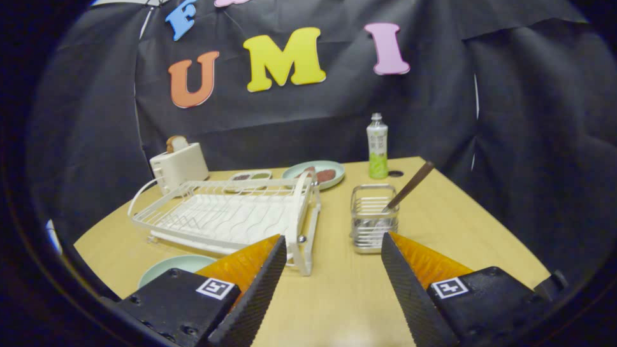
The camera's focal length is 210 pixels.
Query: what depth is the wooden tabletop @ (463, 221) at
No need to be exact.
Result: Roughly 31 centimetres
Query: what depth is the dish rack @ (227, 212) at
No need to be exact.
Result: Roughly 49 centimetres
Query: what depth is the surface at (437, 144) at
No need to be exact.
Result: Roughly 81 centimetres
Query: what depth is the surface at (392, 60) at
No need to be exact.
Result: Roughly 70 centimetres
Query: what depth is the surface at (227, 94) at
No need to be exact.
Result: Roughly 83 centimetres
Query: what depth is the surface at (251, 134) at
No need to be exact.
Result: Roughly 90 centimetres
